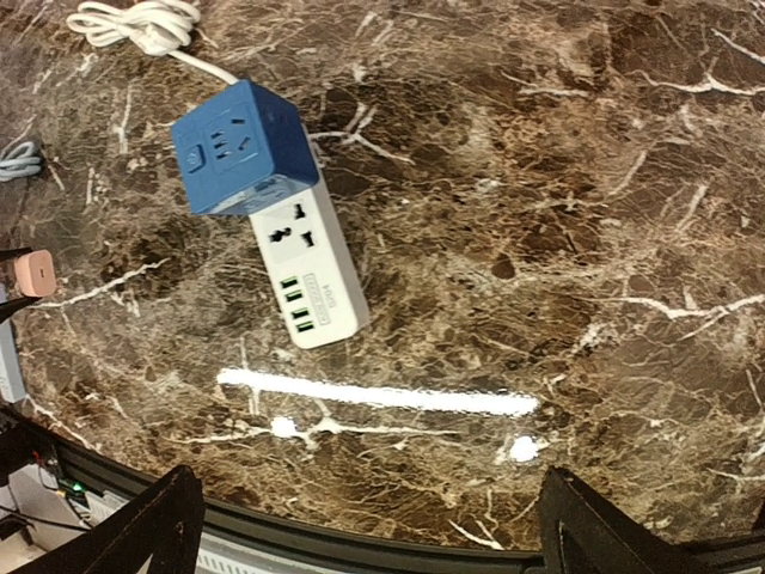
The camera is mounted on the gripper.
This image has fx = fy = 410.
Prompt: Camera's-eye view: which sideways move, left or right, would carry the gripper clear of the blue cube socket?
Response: right

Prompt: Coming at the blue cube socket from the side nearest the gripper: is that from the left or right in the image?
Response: right

